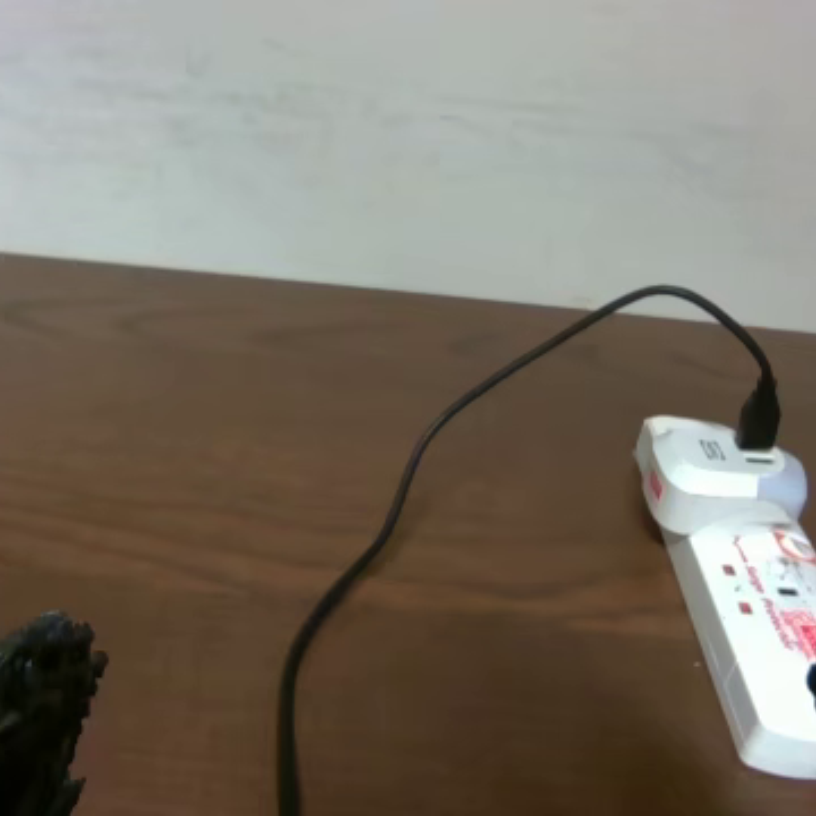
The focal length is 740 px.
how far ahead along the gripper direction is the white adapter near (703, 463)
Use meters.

0.221 meters

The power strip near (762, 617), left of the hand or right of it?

right

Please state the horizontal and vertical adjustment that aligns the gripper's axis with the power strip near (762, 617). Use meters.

0.133 meters to the right and 0.131 meters down

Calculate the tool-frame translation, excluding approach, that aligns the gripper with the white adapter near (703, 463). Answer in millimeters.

121 millimeters to the right and 91 millimeters down

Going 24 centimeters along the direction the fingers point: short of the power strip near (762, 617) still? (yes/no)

no

